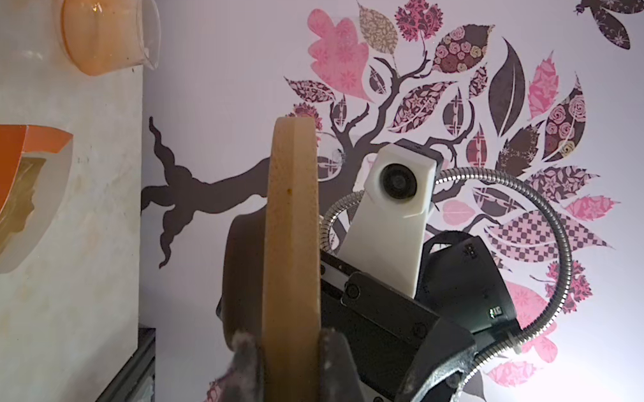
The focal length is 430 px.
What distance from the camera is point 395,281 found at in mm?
268

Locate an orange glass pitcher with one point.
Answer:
(108,27)

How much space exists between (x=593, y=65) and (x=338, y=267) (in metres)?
0.751

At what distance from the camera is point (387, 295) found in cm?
25.4

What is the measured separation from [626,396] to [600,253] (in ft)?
0.751

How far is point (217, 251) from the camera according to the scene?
0.788m

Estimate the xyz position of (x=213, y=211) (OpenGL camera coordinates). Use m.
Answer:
(-0.201, -0.014, -0.779)

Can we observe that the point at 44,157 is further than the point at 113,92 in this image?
No

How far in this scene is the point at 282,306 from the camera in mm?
101

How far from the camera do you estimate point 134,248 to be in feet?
2.225

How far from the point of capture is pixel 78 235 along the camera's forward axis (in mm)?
497

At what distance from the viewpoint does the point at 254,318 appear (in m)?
0.202

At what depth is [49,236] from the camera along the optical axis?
0.436m

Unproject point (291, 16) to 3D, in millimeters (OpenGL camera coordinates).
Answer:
(-57, 321, -749)

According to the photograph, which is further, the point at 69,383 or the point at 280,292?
the point at 69,383

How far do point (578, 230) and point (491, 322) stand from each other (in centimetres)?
59.4

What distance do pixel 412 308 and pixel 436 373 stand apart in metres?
0.052

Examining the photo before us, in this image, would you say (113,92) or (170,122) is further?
(170,122)
